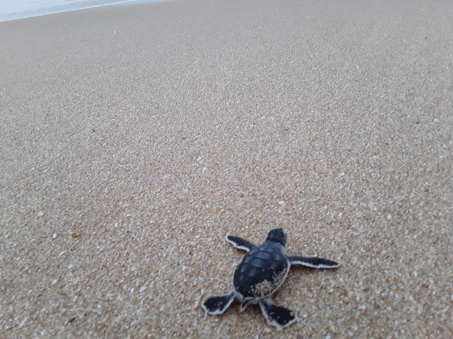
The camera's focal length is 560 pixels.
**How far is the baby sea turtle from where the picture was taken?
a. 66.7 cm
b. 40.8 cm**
b.

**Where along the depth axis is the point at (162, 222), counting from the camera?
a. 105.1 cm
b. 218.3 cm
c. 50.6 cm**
c.

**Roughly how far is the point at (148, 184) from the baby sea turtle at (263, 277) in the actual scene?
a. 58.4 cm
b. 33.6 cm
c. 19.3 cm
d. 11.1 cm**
c.

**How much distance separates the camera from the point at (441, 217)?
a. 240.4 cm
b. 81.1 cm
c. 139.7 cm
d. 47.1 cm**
d.

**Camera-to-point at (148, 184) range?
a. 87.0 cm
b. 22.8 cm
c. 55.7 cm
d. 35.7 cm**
c.

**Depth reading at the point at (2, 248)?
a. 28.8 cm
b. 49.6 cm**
b.

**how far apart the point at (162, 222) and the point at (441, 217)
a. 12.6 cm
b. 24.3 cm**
b.

